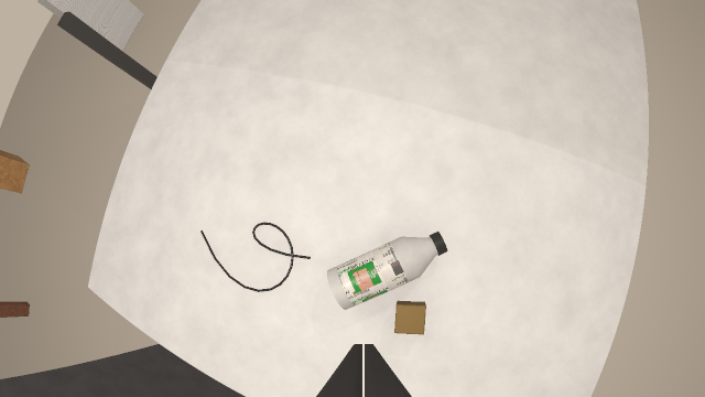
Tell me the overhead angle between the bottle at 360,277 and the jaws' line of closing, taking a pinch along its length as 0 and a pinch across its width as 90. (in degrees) 24
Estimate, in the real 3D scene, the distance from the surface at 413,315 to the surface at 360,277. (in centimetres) 8.7
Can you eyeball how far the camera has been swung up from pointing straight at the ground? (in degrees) 14
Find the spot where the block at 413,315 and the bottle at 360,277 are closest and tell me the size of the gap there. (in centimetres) 1.9
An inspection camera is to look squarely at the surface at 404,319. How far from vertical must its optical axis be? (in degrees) 0
